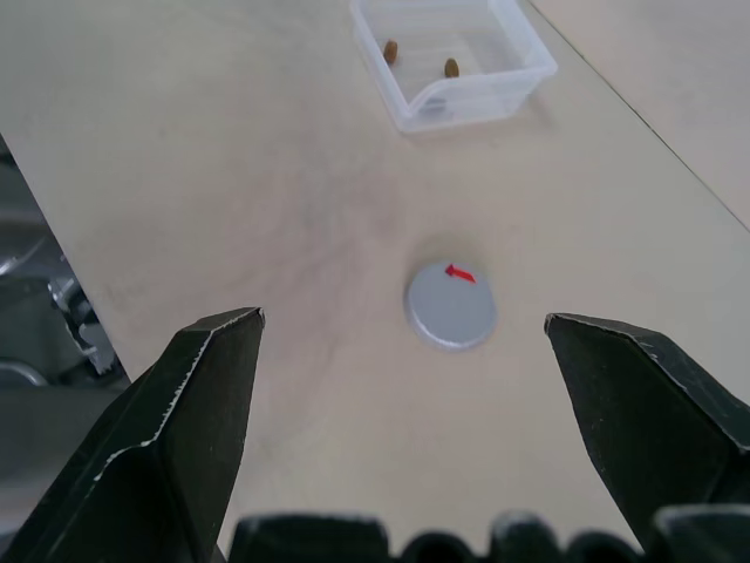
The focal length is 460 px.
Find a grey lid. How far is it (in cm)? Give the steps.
Position in the image: (449, 302)
Edge pixels: (436, 262), (462, 349)
Span in the image = sqrt((462 - 436)**2 + (349 - 262)**2) = 91 px
Actual span ~ 5.5 cm
Depth = focal length * actual span / span in the image = 460 * 5.5 / 91 = 27.8 cm
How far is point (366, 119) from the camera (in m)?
0.342
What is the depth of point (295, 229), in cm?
28.9
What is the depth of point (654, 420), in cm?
6.8
